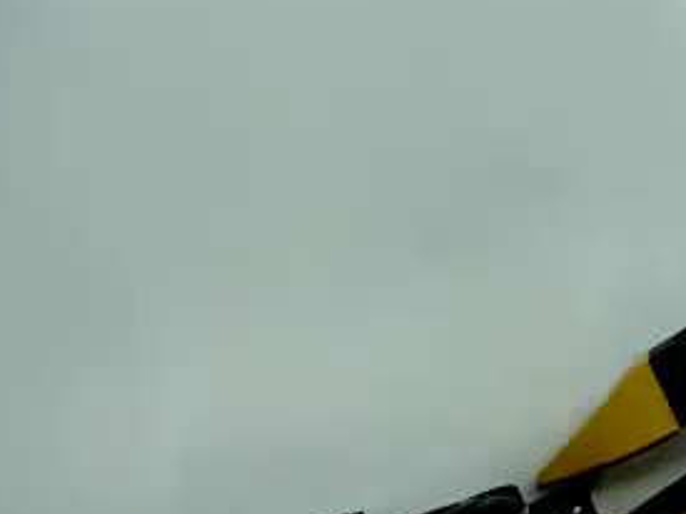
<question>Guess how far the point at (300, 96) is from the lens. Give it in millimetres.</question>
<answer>226 mm</answer>
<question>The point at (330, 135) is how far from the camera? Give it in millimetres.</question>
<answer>214 mm</answer>
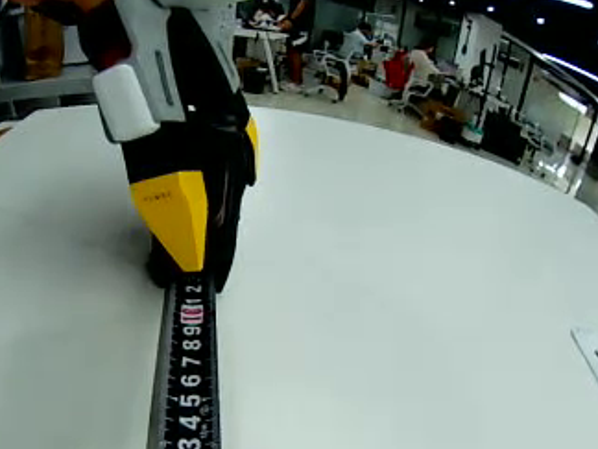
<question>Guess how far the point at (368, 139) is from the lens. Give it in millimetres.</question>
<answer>549 mm</answer>
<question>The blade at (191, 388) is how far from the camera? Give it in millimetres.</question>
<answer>134 mm</answer>
